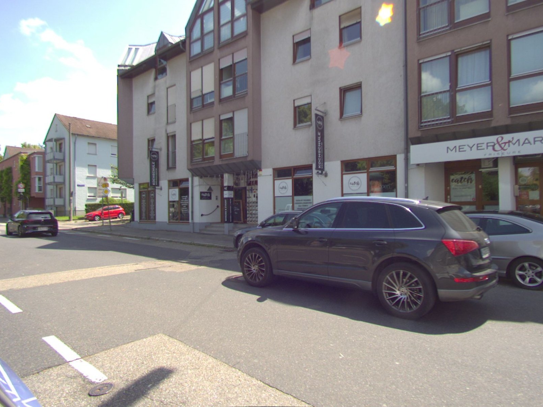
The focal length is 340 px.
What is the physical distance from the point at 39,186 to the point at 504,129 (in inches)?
2104

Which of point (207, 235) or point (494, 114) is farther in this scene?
point (207, 235)

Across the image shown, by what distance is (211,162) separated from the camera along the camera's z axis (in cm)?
1752

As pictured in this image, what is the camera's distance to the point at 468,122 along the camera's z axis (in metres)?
10.0

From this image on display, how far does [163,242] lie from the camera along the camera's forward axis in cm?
1663

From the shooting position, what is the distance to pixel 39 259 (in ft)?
36.2

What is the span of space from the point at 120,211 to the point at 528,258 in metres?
37.9

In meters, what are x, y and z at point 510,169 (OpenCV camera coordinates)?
(6.92, -0.95, 9.84)

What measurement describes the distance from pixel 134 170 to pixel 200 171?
8.05 meters

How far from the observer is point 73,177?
41185 mm

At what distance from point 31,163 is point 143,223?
120 ft

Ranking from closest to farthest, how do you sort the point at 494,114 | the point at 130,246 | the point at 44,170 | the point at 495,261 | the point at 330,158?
the point at 495,261
the point at 494,114
the point at 330,158
the point at 130,246
the point at 44,170

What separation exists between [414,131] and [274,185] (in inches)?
257

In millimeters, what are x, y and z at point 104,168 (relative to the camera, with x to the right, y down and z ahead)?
(-21840, -4417, 44057)

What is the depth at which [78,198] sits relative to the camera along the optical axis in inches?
1640

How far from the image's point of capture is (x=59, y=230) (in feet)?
59.6

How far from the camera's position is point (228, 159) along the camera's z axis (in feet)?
54.6

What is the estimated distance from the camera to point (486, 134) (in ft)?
32.1

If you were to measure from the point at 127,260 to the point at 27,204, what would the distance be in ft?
156

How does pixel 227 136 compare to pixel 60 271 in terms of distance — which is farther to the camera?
pixel 227 136

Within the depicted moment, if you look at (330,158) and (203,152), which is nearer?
(330,158)

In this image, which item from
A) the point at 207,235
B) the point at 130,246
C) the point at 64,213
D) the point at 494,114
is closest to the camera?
the point at 494,114

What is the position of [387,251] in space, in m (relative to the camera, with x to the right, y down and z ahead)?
(1.59, 0.64, 4.66)
